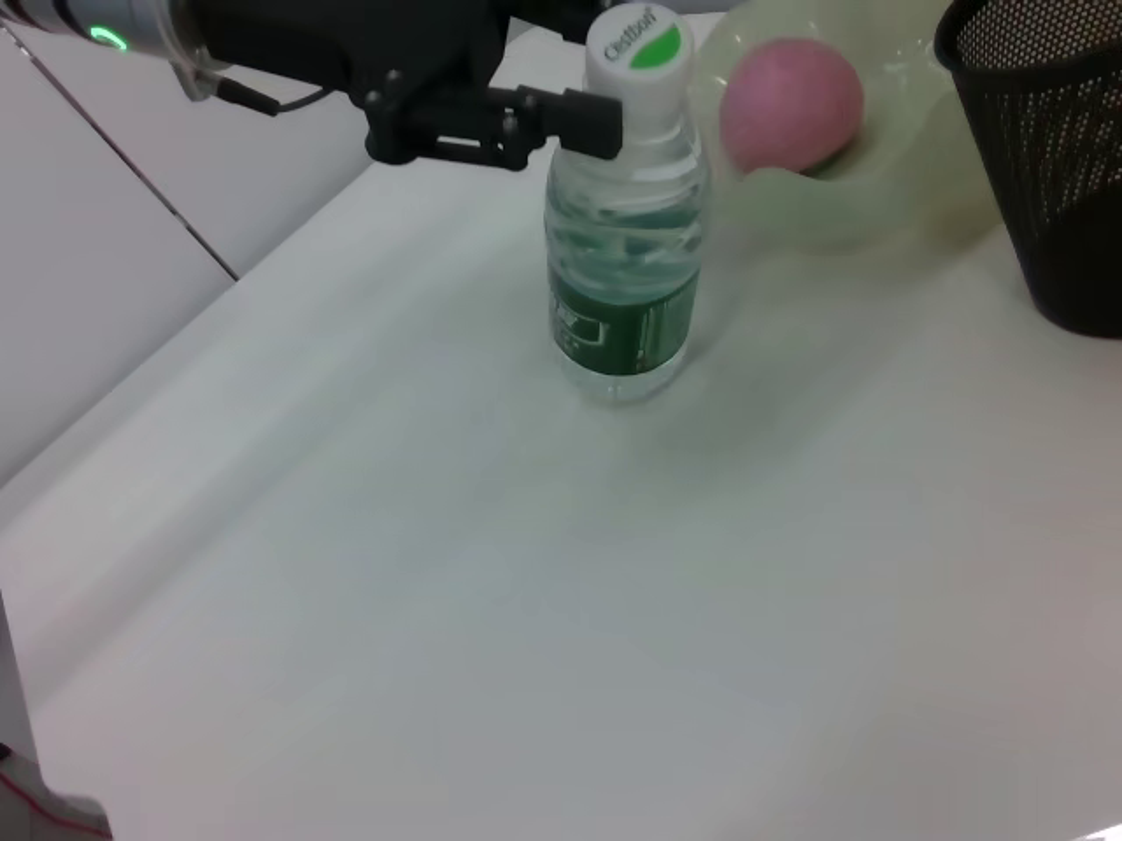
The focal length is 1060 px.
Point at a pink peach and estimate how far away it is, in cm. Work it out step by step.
Location: (793, 104)
Edges: (719, 106), (865, 106)
Span in the image = 865 - 719 = 146 px
Real span: about 6.4 cm
Depth = focal length * real span / span in the image = 1060 * 6.4 / 146 = 46.5 cm
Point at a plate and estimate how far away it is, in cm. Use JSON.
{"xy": [877, 184], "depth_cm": 40.2}
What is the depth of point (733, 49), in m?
0.539
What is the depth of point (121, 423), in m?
0.770
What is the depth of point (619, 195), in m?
0.348
